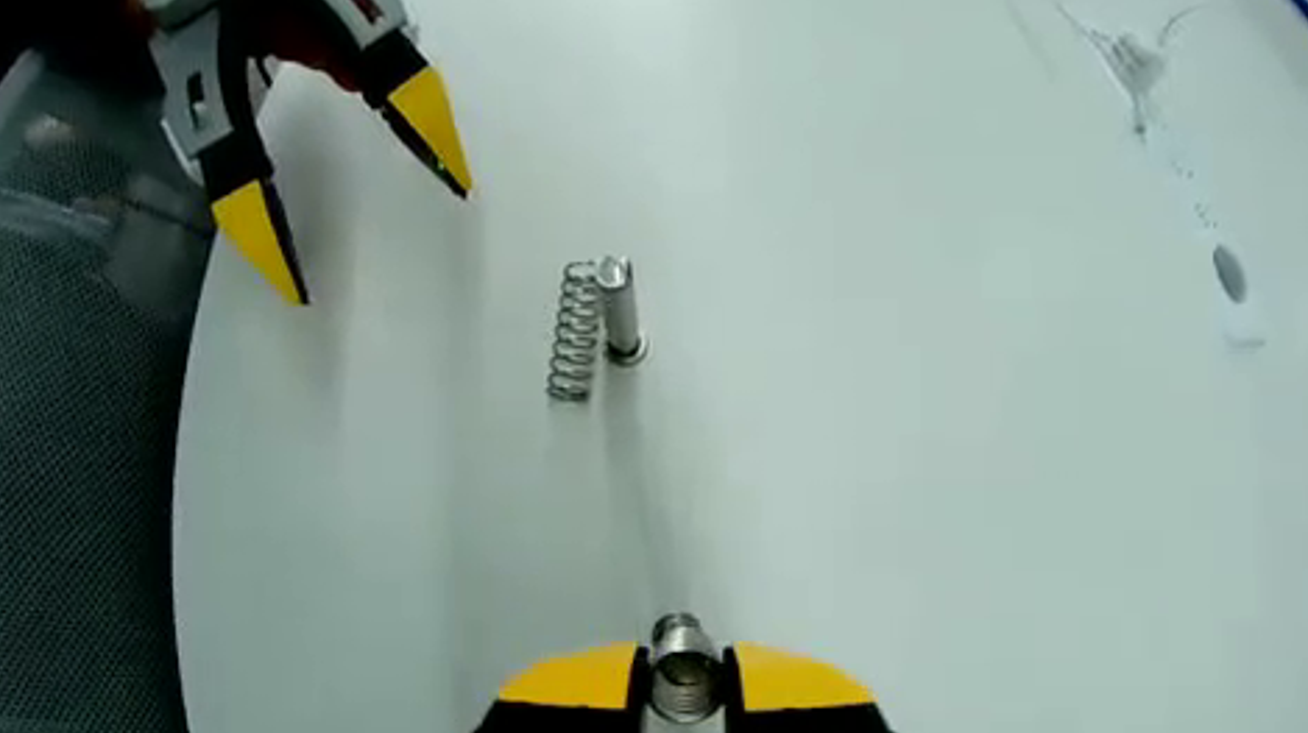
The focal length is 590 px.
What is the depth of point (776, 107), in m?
0.263
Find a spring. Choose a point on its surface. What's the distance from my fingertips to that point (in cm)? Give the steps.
Where the fingertips would meet: at (705, 639), depth ≈ 12.5 cm
Spring: at (575, 321), depth ≈ 21.3 cm
Ahead = object depth − fingertip depth = 21.3 − 12.5 = 8.8 cm
Right of the fingertips ≈ -4.5 cm
Down from the fingertips ≈ -8.0 cm
Distance = √(ahead² + right² + down²) = √(8.8² + (-4.5)² + (-8.0)²) = 12.7 cm
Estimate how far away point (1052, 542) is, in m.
0.199
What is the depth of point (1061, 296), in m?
0.237
